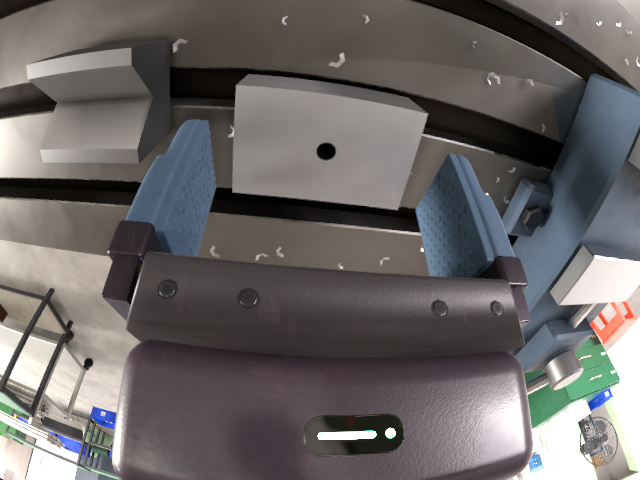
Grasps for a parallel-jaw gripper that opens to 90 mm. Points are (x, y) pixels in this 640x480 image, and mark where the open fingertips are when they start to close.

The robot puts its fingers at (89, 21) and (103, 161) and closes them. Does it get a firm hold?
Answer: Yes

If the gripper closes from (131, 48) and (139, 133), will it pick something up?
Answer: No

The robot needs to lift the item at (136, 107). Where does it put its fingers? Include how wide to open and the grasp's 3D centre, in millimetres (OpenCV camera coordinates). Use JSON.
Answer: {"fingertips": [[132, 9], [142, 167]], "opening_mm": 84, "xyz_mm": [-91, -72, 124]}

